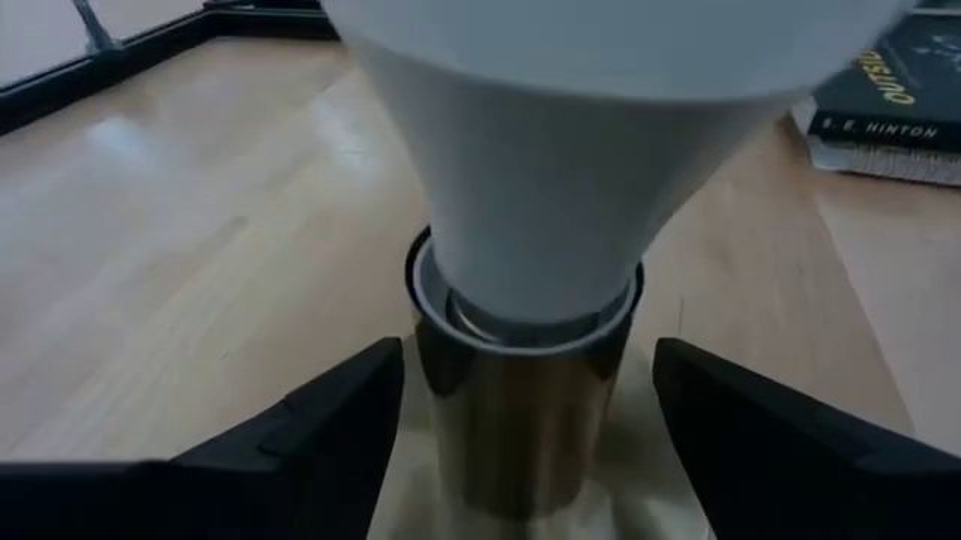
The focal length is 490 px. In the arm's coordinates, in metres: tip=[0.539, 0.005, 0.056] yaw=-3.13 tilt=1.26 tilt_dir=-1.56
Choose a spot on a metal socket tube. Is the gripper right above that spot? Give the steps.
Metal socket tube: pixel (518, 396)
Where the gripper would land: (519, 474)
Gap right in the picture: about -0.004 m
Gap up in the picture: about -0.018 m (measured parallel to the ground, though from here the point appears above the landing spot)
Picture right, in the arm's axes = (cos(yaw), sin(yaw)) = (cos(-3.13), sin(-3.13)) = (-1.000, -0.012)
Picture up, in the arm's axes = (-sin(yaw), cos(yaw)) = (0.012, -1.000)
Move = gap right * picture right + gap up * picture up = -0.004 * (-1.000, -0.012) + (-0.018) * (0.012, -1.000) = (0.004, 0.018) m
New position = tip + move = (0.539, 0.005) + (0.004, 0.018) = (0.543, 0.023) m
Length of the move = sqrt(0.004^2 + 0.018^2) = 0.018 m
Lined up (within 0.02 m)? 0.018 < 0.02, so yes
